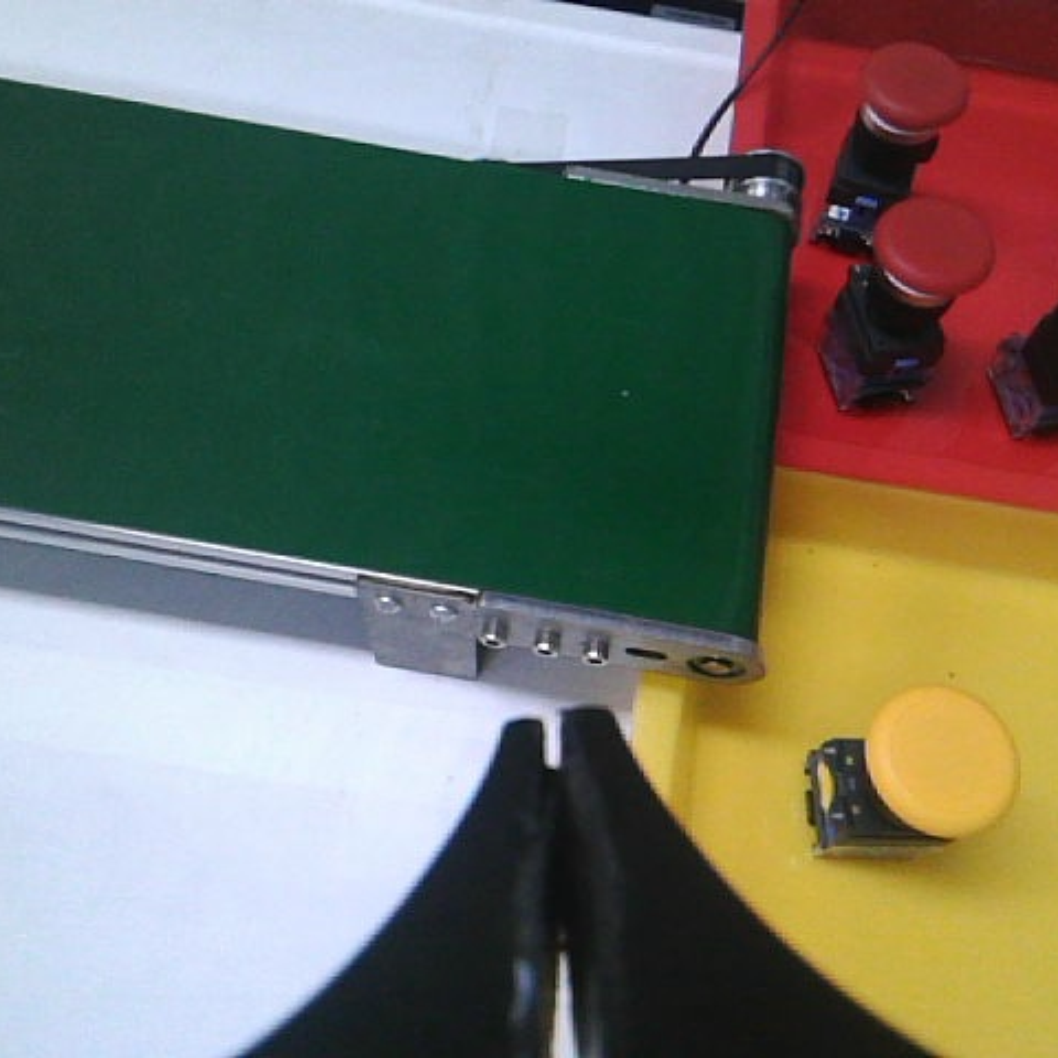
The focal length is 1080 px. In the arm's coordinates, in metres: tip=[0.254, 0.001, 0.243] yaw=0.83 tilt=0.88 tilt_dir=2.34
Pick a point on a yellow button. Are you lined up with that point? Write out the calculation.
Yellow button: at (940, 754)
Going straight down, the gripper lands at: (519, 1008)
Gap right in the image ≈ 0.102 m
Gap up in the image ≈ 0.050 m
Image right, in the arm's axes = (cos(yaw), sin(yaw)) = (cos(0.83), sin(0.83)) = (0.675, 0.738)
Image up, in the arm's axes = (-sin(yaw), cos(yaw)) = (-0.738, 0.675)
Move = gap right × image right + gap up × image up = 0.102 × (0.675, 0.738) + 0.050 × (-0.738, 0.675) = (0.032, 0.109) m
Goal = tip + move = (0.254, 0.001) + (0.032, 0.109) = (0.286, 0.110) m
Distance to move = √(0.032² + 0.109²) = 0.114 m
Lined up (within 0.02 m)? 0.114 ≥ 0.02, so no
